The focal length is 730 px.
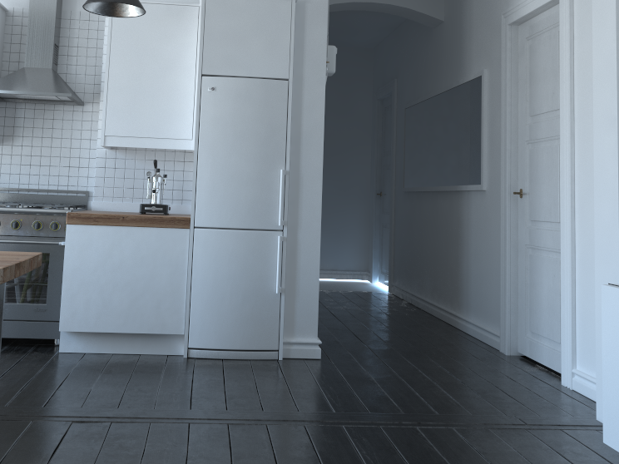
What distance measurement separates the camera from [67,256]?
15.2ft

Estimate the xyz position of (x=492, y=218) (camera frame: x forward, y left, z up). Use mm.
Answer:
(5677, -1382, 113)

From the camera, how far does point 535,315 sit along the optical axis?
5111 millimetres

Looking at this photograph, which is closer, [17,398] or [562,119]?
[17,398]

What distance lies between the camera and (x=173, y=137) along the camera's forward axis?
16.4ft

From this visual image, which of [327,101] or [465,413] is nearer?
[465,413]

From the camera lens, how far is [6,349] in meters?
4.72

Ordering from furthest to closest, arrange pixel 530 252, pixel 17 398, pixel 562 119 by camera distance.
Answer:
pixel 530 252 → pixel 562 119 → pixel 17 398

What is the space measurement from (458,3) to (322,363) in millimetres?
3510

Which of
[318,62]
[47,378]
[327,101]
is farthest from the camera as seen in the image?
[327,101]

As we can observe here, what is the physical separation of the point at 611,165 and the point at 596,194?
0.20 meters

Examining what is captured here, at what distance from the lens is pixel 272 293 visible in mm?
4811

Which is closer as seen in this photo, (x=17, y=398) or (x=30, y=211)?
(x=17, y=398)

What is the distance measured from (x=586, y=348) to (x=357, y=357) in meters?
1.43

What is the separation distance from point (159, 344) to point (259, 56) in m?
1.97

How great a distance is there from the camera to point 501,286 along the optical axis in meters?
5.47

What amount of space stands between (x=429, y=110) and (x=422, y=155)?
1.62 ft

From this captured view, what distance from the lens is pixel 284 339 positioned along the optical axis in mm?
4899

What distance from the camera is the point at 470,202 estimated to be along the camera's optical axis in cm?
615

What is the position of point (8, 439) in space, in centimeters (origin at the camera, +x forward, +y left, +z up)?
(310, 123, -84)

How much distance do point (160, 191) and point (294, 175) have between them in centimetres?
98

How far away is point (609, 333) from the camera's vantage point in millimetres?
3043

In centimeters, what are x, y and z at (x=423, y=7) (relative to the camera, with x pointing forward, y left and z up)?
(677, -108, 212)
